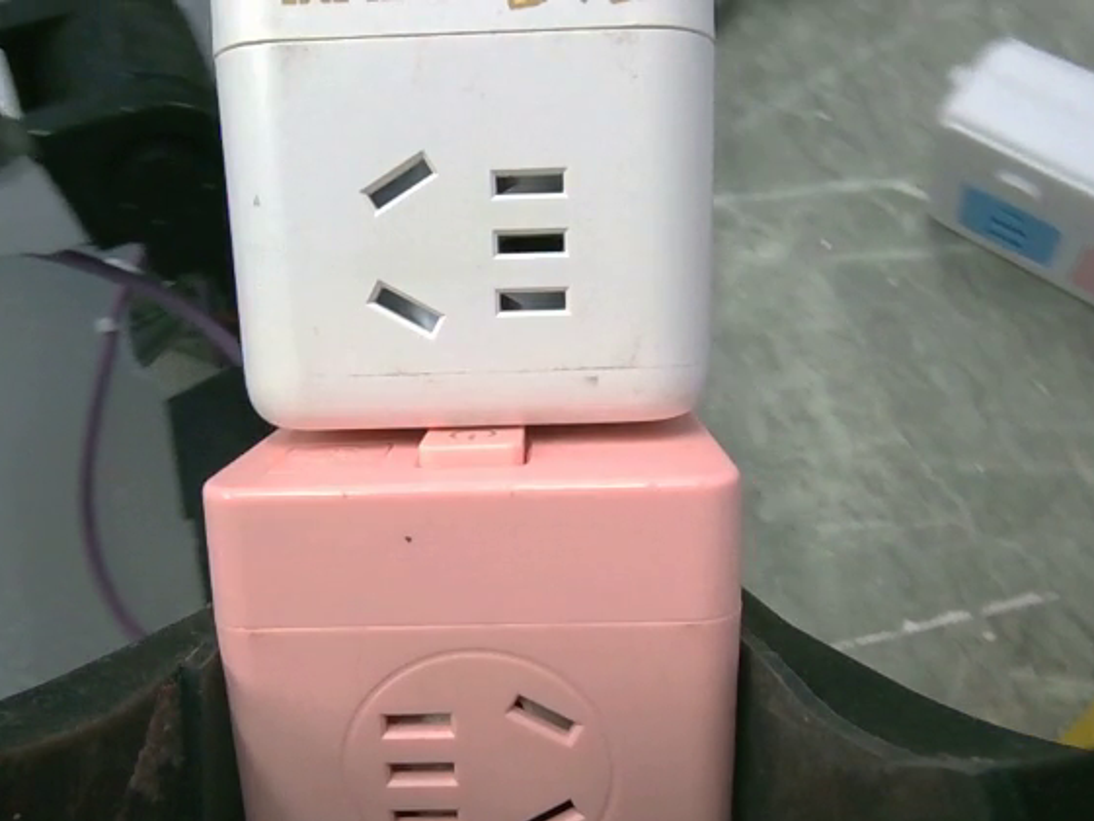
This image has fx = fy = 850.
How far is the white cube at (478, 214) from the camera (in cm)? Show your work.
True size: about 5.4 cm
Endpoints: (231, 214), (710, 214)
Apparent size = 710 - 231 = 479 px
Distance from the camera = focal length * true size / apparent size = 850 * 5.4 / 479 = 9.6 cm
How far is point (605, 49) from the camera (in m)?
0.09
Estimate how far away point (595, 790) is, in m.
0.10
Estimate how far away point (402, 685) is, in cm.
9.4
